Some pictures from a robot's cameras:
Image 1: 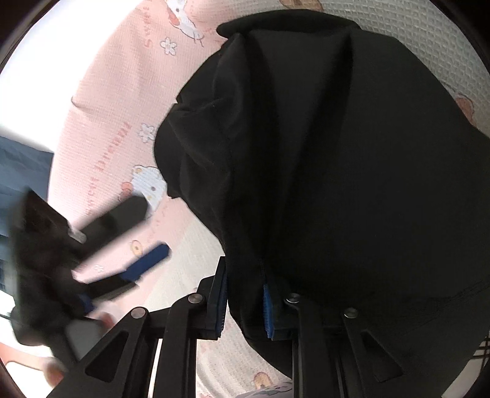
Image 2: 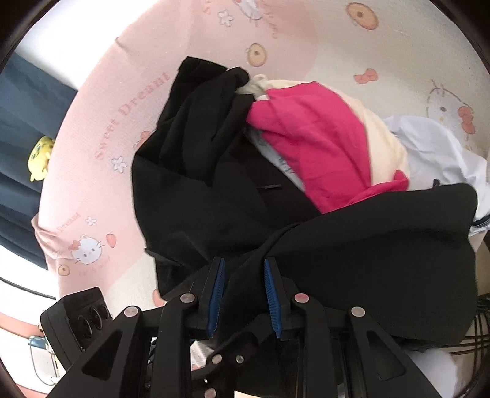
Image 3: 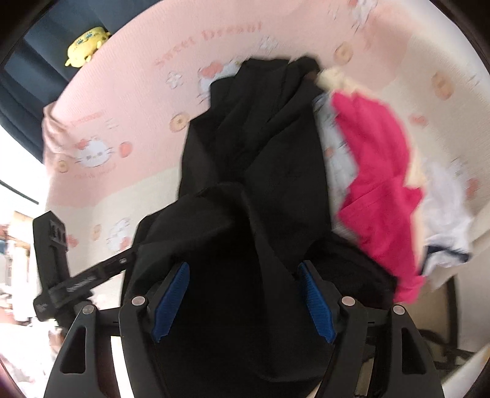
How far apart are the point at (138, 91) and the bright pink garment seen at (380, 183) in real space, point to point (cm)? approx. 70.4 centimeters
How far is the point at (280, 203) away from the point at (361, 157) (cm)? approx. 19.4 centimeters
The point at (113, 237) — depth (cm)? approx. 51.1 centimeters
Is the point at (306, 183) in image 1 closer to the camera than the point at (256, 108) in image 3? yes
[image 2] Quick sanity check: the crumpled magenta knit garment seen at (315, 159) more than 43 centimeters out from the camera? no
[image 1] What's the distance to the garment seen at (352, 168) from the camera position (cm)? approx. 10.4 centimeters
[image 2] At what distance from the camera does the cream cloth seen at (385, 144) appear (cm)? approx. 16.2 centimeters
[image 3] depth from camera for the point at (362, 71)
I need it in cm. approx. 36.1 centimeters
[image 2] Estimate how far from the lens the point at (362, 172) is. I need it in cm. approx. 17.7 centimeters
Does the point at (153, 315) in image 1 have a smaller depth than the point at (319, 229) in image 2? yes
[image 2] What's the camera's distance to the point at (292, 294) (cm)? approx. 7.7 centimeters
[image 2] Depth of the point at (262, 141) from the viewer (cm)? approx. 31.1 centimeters
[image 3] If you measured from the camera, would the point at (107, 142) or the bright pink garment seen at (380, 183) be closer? the bright pink garment seen at (380, 183)
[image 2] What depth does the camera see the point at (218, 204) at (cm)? approx. 17.6 centimeters
